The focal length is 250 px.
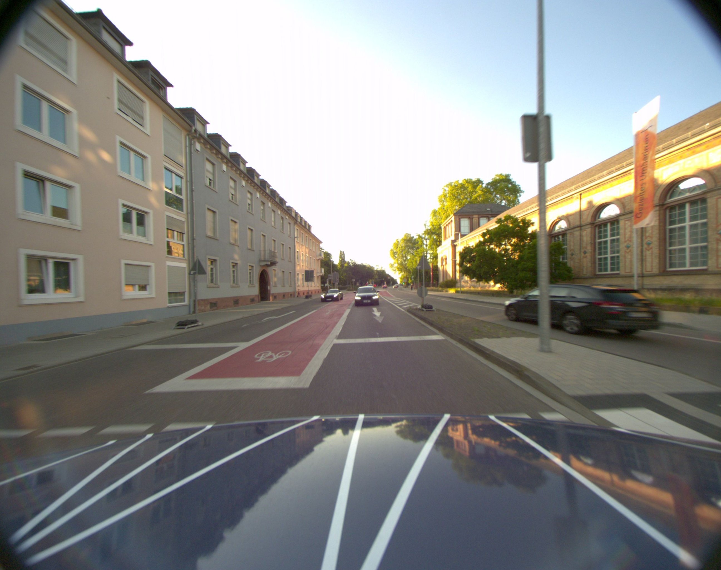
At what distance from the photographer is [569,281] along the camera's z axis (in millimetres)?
24380

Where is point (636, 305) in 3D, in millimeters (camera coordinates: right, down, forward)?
(6346, 410, 5863)

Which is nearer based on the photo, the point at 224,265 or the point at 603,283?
the point at 224,265

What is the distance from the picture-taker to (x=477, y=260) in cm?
2500

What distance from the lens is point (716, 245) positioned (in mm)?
14227

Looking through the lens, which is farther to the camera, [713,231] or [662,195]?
[662,195]

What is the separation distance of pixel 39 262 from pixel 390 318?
12786mm

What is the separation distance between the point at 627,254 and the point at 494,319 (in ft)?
54.4

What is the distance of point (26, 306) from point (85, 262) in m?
2.28

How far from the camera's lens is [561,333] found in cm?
801

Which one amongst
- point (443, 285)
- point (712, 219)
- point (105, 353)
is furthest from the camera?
point (443, 285)

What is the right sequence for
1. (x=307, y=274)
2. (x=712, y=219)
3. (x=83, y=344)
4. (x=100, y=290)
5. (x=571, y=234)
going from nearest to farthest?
(x=83, y=344)
(x=100, y=290)
(x=712, y=219)
(x=571, y=234)
(x=307, y=274)

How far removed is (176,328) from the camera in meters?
10.1

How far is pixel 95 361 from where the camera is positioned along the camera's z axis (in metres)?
6.29

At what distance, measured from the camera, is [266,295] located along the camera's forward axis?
27536 millimetres

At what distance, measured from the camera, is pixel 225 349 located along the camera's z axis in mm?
7238

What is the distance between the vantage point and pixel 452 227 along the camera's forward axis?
187 ft

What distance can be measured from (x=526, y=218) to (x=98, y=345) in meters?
31.6

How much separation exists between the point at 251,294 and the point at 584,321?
22.9 metres

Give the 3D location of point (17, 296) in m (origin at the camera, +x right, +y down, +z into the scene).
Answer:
(-10.39, 0.25, 7.63)

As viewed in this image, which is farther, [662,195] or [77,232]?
[662,195]

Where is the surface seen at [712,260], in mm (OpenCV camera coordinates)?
(19950, -1559, 14417)

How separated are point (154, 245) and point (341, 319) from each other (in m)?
10.1
